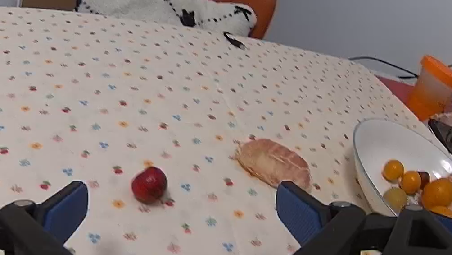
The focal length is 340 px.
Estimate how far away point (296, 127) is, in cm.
36.5
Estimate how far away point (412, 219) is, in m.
0.08
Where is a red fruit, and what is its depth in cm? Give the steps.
Pixel: (149, 185)
Endpoints: (135, 197), (166, 176)
Apparent size = √((166 - 135)² + (197 - 176)²) = 37 px
Physical size ≈ 2.6 cm
Depth = focal length × physical size / apparent size = 340 × 2.6 / 37 = 23.9 cm
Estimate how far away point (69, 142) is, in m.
0.25
